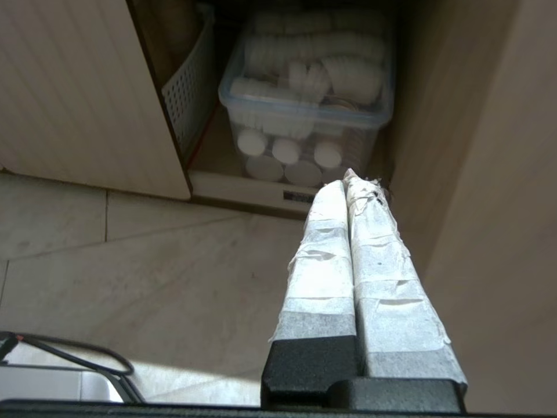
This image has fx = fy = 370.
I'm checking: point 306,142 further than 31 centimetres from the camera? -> Yes
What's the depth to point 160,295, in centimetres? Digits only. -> 76
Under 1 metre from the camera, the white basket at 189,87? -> Yes
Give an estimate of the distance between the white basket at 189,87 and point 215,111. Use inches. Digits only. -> 7
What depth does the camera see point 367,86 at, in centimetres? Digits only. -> 71
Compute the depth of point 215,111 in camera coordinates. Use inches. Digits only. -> 37
